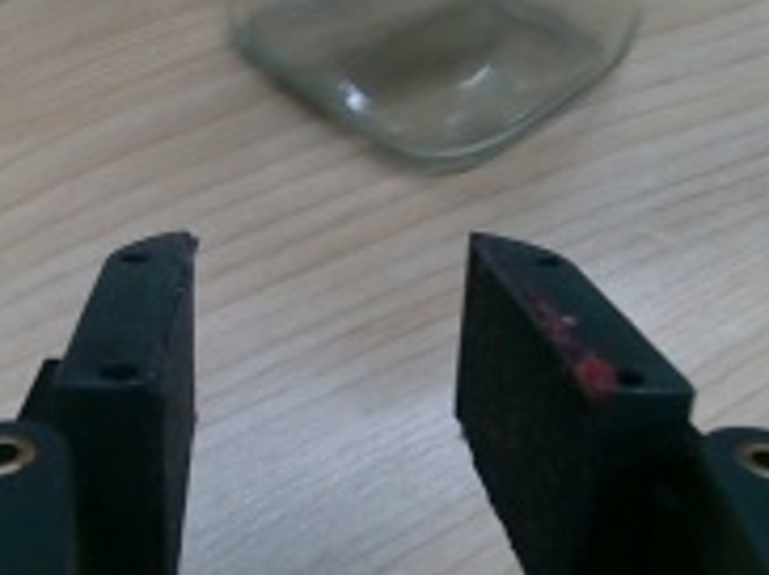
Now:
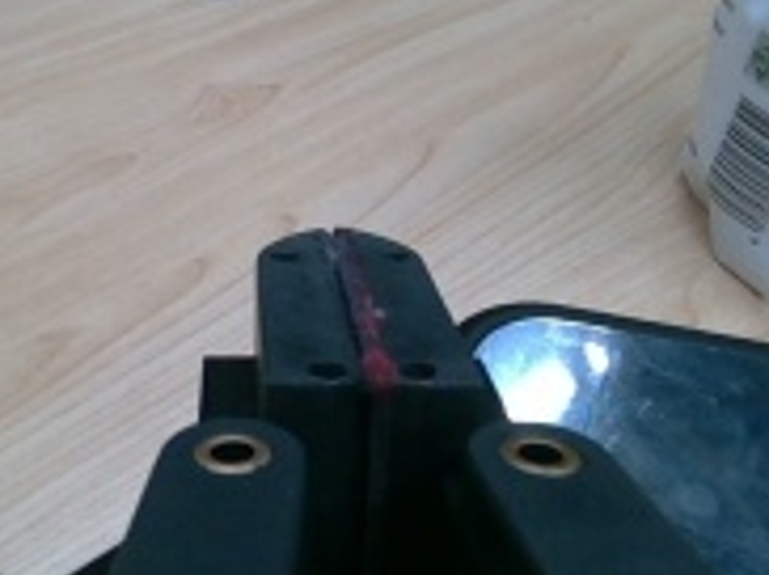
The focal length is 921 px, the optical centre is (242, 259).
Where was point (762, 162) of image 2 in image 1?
out of view
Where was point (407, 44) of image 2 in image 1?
out of view
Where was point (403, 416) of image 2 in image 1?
on the gripper
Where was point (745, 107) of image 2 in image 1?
out of view
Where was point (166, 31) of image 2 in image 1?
out of view
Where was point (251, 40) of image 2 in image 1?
out of view
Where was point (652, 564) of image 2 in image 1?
on the gripper
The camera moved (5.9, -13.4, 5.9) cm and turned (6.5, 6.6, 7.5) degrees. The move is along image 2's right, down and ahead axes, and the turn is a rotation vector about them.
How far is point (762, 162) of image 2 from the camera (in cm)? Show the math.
Same point in image 1: out of view, so can't triangulate
Depth by eye ≈ 25.4 cm
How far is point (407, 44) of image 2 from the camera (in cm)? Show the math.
Same point in image 1: out of view, so can't triangulate
Depth by eye ≈ 36.8 cm
